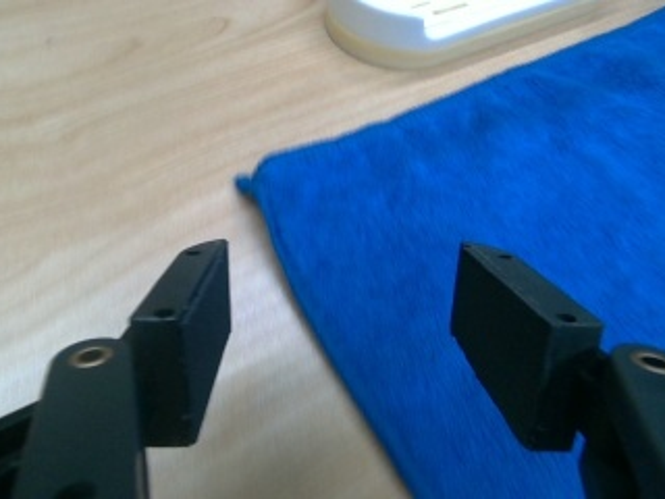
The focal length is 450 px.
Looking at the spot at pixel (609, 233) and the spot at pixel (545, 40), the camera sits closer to the spot at pixel (609, 233).
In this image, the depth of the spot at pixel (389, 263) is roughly 14 cm.
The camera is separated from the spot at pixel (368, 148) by 17 cm.
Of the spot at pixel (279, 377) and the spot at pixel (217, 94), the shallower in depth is the spot at pixel (279, 377).
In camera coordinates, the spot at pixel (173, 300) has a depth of 7 cm.
